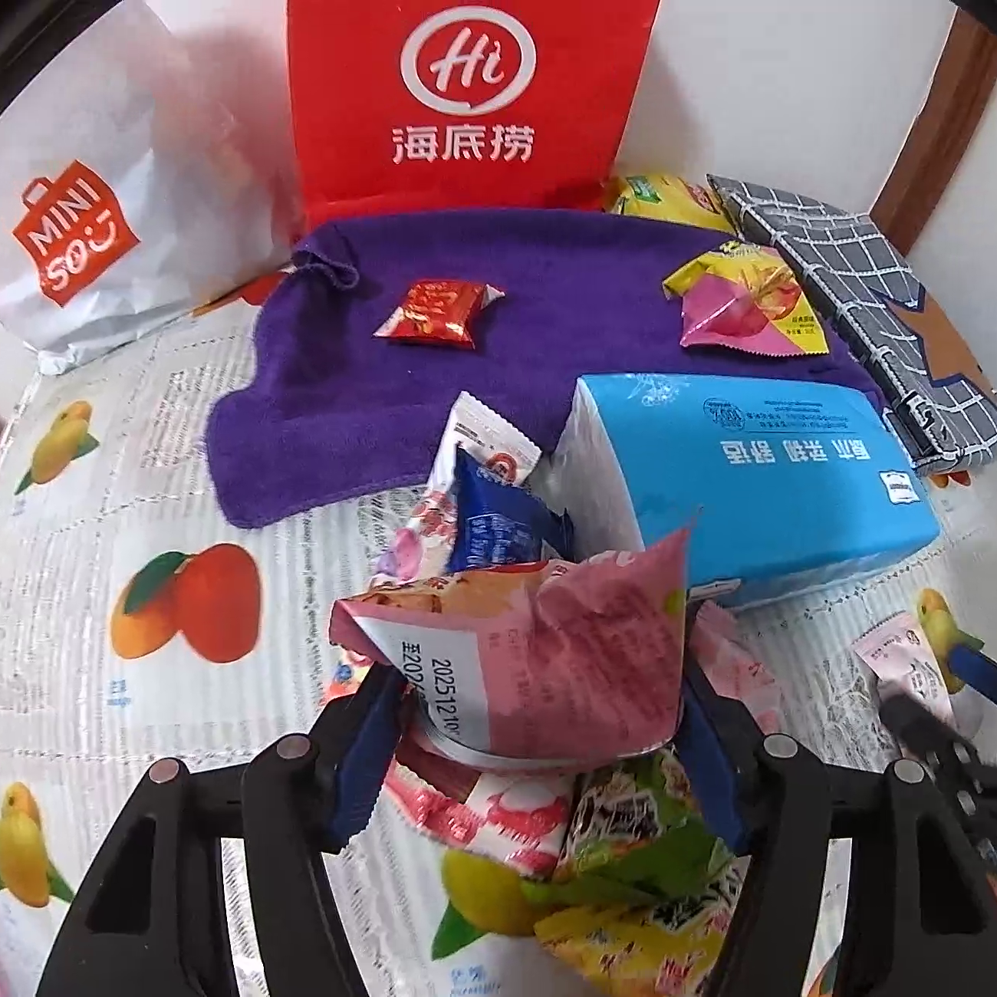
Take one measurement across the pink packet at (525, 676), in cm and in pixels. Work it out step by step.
Physical size: about 4.3 cm
Opposite edges: (505, 565), (541, 759)
Size in pixels = sqrt((541 - 505)^2 + (759 - 565)^2) = 197 px
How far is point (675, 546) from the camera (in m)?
0.091
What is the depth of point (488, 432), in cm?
16.8
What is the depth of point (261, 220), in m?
0.238
